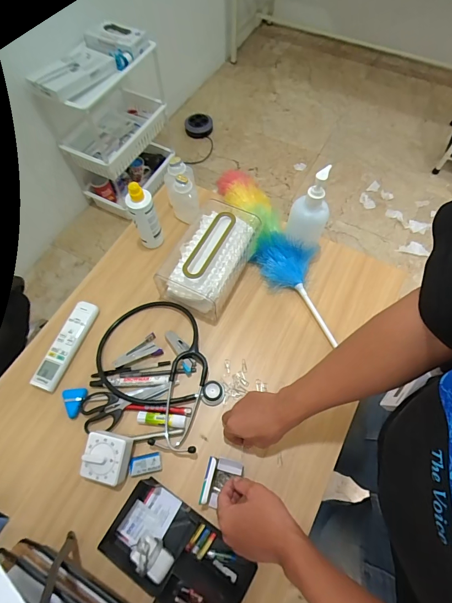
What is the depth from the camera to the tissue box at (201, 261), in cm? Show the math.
Edges: (234, 207), (182, 306)
Physical size parallel to the image plane ≈ 22.5 cm
Apparent size = √((234 − 182)² + (306 − 207)²) = 112 px
Focal length ≈ 340 px
Distance = focal length × physical size / apparent size = 340 × 22.5 / 112 = 68.3 cm
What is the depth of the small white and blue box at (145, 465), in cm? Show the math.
Edges: (129, 468), (162, 461)
Physical size parallel to the image plane ≈ 5.6 cm
Apparent size = √((162 − 129)² + (468 − 461)²) = 34 px
Distance = focal length × physical size / apparent size = 340 × 5.6 / 34 = 56.0 cm
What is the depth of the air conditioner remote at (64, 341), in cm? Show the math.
Edges: (91, 303), (40, 389)
Physical size parallel to the image plane ≈ 19.1 cm
Apparent size = √((91 − 40)² + (389 − 303)²) = 100 px
Distance = focal length × physical size / apparent size = 340 × 19.1 / 100 = 64.9 cm
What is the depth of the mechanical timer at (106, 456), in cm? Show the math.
Edges: (112, 433), (99, 483)
Physical size parallel to the image plane ≈ 8.5 cm
Apparent size = √((112 − 99)² + (483 − 433)²) = 52 px
Distance = focal length × physical size / apparent size = 340 × 8.5 / 52 = 55.6 cm
